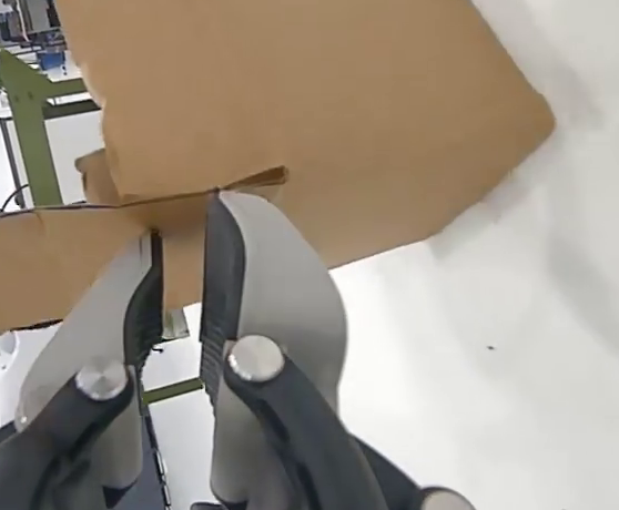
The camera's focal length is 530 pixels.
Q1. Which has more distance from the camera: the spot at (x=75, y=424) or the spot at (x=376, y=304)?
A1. the spot at (x=376, y=304)

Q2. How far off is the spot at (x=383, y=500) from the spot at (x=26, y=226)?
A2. 9.4 cm

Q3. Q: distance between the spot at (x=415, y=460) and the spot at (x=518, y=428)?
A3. 8.6 cm

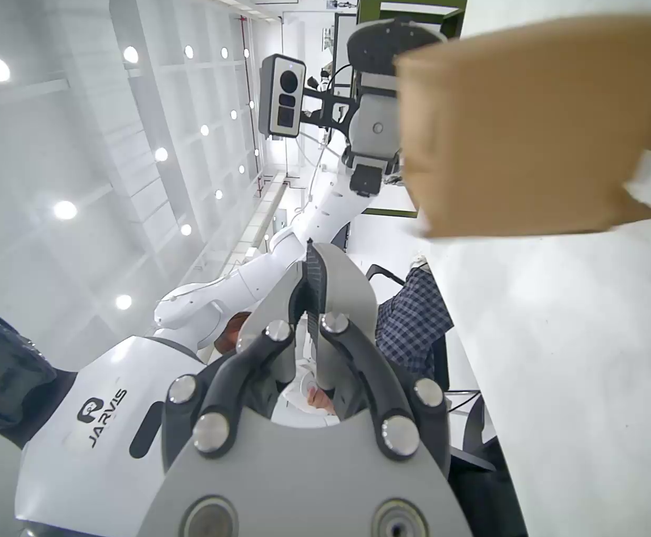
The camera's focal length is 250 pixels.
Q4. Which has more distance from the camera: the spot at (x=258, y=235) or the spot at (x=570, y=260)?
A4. the spot at (x=258, y=235)

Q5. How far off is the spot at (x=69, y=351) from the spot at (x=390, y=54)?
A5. 488.5 cm

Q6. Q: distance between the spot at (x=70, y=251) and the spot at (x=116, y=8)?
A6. 368.0 cm

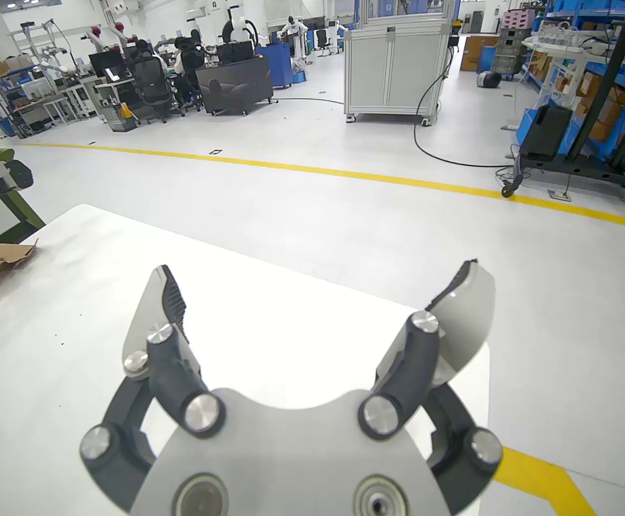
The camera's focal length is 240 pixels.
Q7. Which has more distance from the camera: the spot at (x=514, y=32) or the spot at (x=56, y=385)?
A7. the spot at (x=514, y=32)

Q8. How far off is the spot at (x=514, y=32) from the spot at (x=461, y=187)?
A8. 426.8 cm

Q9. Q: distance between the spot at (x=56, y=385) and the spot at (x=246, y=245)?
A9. 110.4 cm

